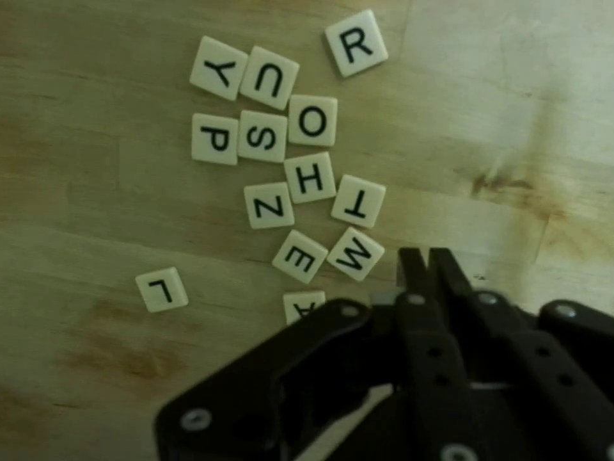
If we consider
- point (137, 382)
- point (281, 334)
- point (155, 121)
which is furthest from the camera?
point (137, 382)

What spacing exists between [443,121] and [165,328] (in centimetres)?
15.6

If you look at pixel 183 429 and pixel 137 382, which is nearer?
pixel 183 429

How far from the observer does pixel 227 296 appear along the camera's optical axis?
0.217 m

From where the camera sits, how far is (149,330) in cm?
22.8

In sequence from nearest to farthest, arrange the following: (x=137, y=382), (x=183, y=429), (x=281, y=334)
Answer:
(x=183, y=429) < (x=281, y=334) < (x=137, y=382)

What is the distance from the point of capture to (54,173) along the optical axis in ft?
0.682

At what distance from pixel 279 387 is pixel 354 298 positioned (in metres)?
0.120

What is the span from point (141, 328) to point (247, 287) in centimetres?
5.7

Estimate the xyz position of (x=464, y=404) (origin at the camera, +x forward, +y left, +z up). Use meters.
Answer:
(0.078, -0.027, -0.030)

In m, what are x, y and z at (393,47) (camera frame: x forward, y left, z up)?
(0.176, -0.033, 0.069)

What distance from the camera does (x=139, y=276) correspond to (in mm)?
216

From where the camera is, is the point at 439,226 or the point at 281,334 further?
the point at 439,226

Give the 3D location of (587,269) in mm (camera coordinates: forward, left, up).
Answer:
(195, -121, -17)

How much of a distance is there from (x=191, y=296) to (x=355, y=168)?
9.6 cm

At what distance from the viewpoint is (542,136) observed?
180 millimetres

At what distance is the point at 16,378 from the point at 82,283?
6.8cm

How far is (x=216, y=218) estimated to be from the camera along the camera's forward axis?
0.675 feet

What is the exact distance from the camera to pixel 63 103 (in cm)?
19.8

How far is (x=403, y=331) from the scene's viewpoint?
106mm

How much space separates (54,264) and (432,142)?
0.578ft

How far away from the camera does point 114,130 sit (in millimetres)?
199

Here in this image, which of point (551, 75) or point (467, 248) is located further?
point (467, 248)
